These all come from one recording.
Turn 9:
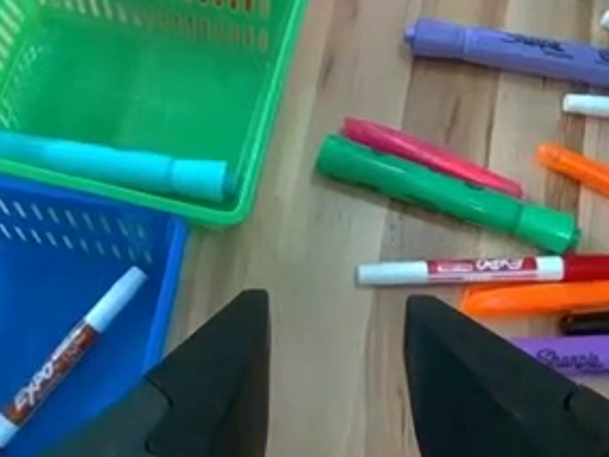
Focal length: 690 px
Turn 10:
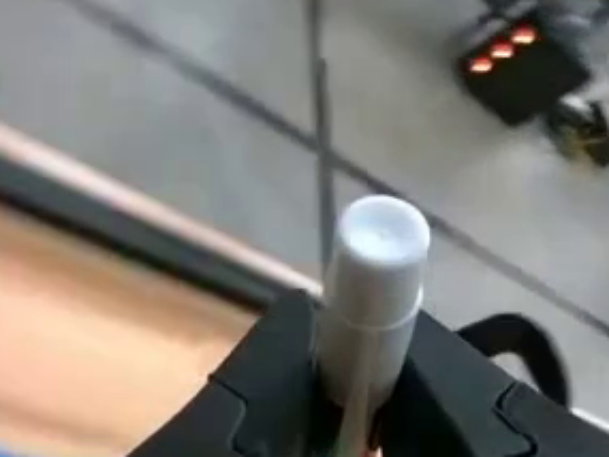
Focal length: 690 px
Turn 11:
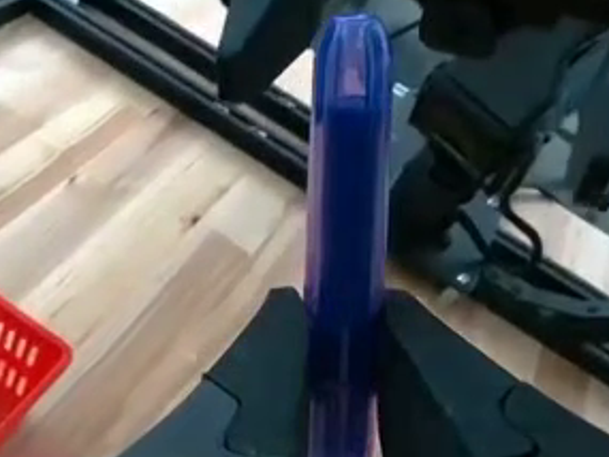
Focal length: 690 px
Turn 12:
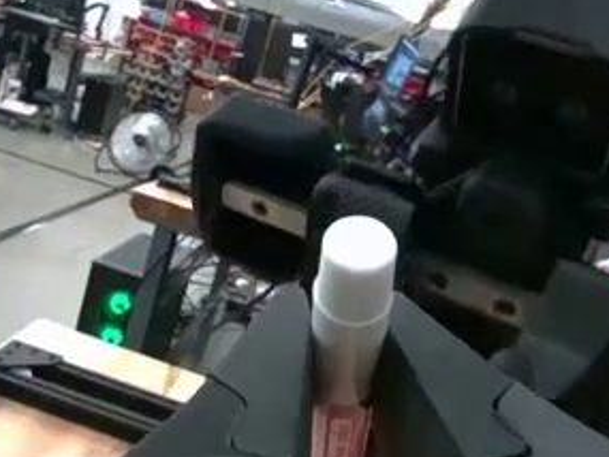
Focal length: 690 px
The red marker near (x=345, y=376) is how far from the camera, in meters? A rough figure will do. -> approximately 0.09 m
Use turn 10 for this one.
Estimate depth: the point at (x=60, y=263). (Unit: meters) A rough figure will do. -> approximately 0.33 m
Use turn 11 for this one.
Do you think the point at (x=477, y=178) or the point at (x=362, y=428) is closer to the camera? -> the point at (x=362, y=428)
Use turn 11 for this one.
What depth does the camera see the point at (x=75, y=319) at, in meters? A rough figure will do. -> approximately 0.41 m
